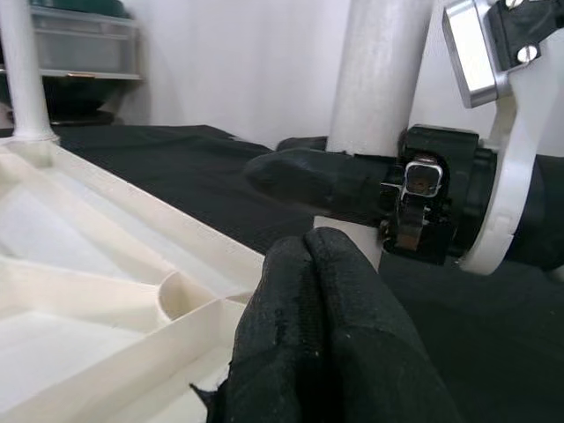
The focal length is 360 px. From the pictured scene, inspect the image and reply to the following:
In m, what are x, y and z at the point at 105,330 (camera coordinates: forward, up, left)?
(0.204, -0.066, 0.102)

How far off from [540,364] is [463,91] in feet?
0.693

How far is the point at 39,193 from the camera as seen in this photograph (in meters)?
0.349

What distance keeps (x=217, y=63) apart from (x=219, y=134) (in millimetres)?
170

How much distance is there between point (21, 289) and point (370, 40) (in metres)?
0.229

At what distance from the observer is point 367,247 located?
157 millimetres

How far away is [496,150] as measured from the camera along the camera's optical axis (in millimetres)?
132

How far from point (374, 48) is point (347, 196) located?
0.059 meters

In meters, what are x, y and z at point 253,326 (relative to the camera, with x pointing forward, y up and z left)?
(0.062, -0.019, 0.005)

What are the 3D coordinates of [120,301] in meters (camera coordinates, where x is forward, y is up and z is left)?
(0.196, -0.048, 0.090)

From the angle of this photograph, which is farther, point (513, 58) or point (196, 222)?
point (196, 222)

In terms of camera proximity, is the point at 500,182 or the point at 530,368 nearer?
the point at 500,182

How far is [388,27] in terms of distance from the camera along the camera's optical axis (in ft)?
0.444

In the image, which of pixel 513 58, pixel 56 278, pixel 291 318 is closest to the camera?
pixel 291 318

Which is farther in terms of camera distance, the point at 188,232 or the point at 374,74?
the point at 188,232

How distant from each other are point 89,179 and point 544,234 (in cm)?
38.5

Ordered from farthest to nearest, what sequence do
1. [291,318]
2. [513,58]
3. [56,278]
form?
[56,278] > [513,58] > [291,318]

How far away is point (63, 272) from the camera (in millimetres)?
195

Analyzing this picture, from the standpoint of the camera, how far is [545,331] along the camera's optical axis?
0.274 meters

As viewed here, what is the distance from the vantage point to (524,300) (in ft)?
1.034

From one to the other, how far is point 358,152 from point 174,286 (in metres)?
0.120

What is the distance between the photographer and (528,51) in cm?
11.5

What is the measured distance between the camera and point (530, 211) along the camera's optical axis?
127 mm
